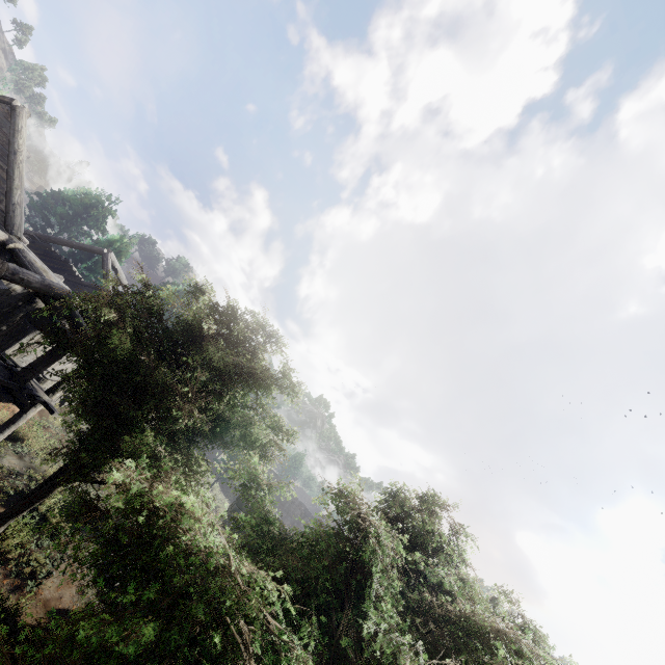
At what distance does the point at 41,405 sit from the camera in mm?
12633

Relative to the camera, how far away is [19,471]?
11.9 m

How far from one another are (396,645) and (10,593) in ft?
34.8

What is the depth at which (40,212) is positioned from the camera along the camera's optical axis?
31.5 m

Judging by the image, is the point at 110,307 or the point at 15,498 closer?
the point at 110,307

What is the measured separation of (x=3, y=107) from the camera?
11359 mm

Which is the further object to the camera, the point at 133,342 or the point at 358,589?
the point at 133,342

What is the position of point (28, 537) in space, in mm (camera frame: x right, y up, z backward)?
(-8769, -5921, -9594)

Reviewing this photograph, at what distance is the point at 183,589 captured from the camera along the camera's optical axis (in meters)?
2.25

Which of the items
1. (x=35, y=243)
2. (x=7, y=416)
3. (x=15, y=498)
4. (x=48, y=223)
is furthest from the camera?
(x=48, y=223)

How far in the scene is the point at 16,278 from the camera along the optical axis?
8.20 meters

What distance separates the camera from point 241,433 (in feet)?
30.7

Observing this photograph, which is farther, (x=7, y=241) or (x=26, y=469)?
(x=26, y=469)

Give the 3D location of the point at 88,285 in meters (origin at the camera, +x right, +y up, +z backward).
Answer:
(-17.06, 3.31, -23.28)

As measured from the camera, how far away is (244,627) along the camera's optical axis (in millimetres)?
2379

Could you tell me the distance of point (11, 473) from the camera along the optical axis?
1153cm

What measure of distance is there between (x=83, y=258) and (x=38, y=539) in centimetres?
2428

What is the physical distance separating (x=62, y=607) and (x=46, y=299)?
857 centimetres

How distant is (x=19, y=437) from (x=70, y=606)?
7777mm

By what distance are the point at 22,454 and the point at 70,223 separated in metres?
29.5

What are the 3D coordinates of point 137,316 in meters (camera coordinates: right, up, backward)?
(-5.76, 0.48, -9.84)

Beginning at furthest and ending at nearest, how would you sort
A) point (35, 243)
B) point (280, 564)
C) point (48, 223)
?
point (48, 223) → point (35, 243) → point (280, 564)

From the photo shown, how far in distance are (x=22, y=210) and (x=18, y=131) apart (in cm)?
304
